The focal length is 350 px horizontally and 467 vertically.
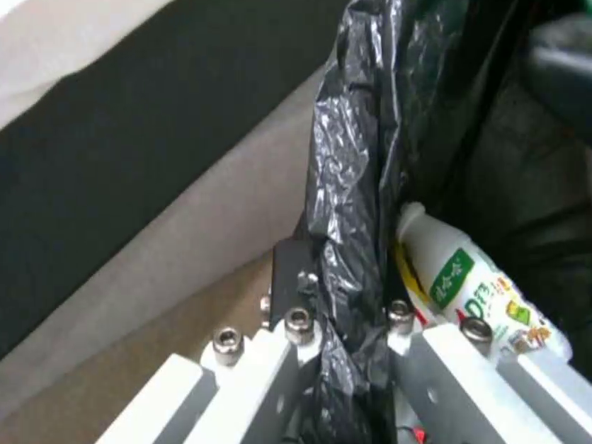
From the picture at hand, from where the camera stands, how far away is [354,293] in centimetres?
10.3

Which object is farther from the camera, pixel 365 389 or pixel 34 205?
pixel 34 205

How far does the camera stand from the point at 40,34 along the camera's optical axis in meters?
0.145

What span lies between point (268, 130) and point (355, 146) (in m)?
0.245

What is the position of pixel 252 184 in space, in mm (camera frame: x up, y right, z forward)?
(30, -48, 368)

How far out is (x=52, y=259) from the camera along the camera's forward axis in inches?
8.88

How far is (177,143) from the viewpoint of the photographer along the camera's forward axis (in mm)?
266

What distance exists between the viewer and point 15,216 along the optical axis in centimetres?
19.5

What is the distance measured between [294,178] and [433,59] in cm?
29.4

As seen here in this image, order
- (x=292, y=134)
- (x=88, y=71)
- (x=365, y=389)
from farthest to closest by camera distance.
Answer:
(x=292, y=134) → (x=88, y=71) → (x=365, y=389)

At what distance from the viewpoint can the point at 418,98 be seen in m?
0.114

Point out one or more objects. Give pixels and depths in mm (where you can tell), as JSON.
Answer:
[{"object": "green label", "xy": [451, 278]}, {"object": "black bag", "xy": [365, 156], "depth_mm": 110}]

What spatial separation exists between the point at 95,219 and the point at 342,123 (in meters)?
0.202

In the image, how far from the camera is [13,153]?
179 millimetres

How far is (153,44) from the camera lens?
8.42 inches

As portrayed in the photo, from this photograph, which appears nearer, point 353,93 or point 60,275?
point 353,93

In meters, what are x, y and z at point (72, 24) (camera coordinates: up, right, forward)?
(0.071, -0.106, 0.158)

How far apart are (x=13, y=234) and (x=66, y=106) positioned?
2.74 inches
